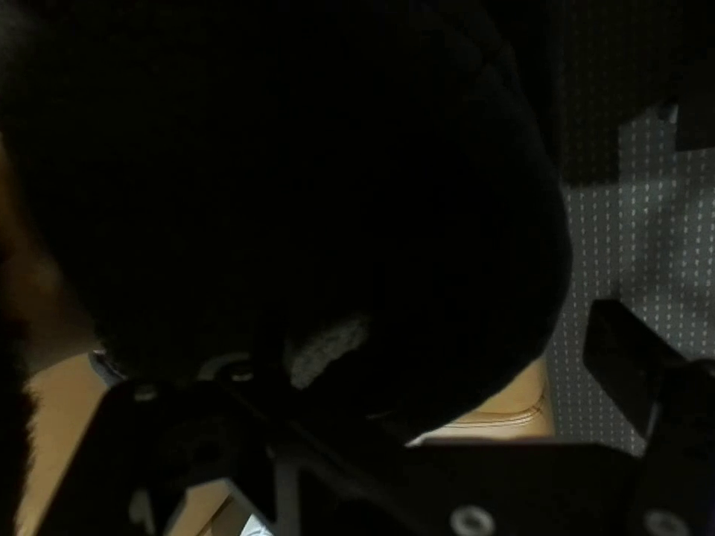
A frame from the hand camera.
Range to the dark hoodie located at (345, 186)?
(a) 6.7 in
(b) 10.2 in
a
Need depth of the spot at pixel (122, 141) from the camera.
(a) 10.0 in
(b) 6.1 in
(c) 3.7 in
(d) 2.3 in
b
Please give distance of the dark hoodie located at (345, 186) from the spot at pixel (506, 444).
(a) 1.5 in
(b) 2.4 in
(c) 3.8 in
c
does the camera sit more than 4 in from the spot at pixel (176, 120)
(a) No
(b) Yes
b
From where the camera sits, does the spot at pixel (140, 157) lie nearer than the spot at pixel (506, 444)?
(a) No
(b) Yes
a
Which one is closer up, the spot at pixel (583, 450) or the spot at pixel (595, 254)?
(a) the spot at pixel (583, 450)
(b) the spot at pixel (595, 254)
a
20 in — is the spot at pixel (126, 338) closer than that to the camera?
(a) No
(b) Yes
b
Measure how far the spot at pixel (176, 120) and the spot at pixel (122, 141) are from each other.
0.7 in
